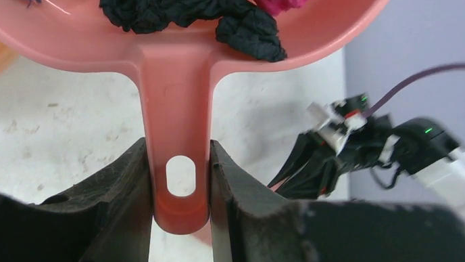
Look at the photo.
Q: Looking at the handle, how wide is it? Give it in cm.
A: approx. 2.4 cm
